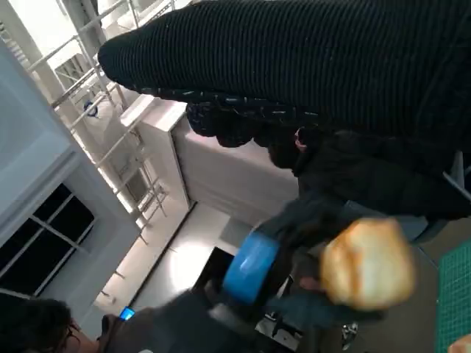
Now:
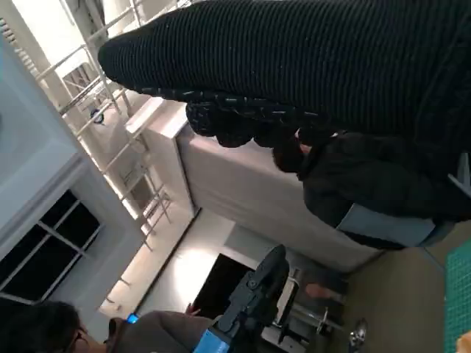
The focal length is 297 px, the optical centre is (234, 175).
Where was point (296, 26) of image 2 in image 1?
on the gripper
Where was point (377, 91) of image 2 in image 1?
on the gripper
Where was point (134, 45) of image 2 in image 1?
on the gripper
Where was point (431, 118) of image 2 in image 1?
on the gripper
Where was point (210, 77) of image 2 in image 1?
on the gripper
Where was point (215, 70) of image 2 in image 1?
on the gripper
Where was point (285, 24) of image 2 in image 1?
on the gripper
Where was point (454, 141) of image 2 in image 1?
on the gripper
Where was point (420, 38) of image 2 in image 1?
on the gripper
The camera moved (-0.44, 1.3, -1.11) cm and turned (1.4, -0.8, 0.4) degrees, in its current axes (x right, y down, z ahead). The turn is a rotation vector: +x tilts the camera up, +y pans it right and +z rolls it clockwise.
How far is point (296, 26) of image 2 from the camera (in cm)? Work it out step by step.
In image 1: it moves with the camera, so can't triangulate
Depth by eye: about 6.0 cm
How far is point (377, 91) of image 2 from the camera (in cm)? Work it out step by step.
In image 1: it moves with the camera, so can't triangulate
Depth by eye: about 5.7 cm
